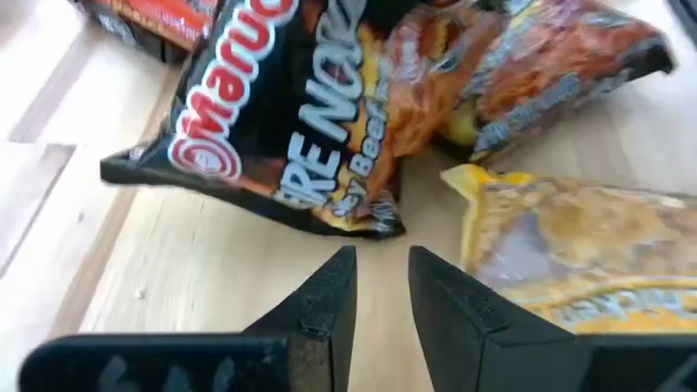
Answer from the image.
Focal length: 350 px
To stop the dark brown-red noodle packet near [284, 109] from being pushed sideways into the yellow packet near [576, 250], which side of the dark brown-red noodle packet near [284, 109] should a stopper go on, left or right, as the camera sees it? Format: JSON Answer: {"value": "right"}
After rotating the image 180 degrees, would the dark brown-red noodle packet near [284, 109] be shown higher than the yellow packet near [576, 250]? Format: JSON Answer: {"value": "no"}
If the gripper moved sideways into the yellow packet near [576, 250], which side of the gripper, left or right, would trail behind the contact, as the camera sees it? Format: JSON Answer: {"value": "left"}
With y pointing up, when moving the mouse from the dark brown-red noodle packet near [284, 109] to the yellow packet near [576, 250], is the vertical offset negative or positive? Format: JSON Answer: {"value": "negative"}
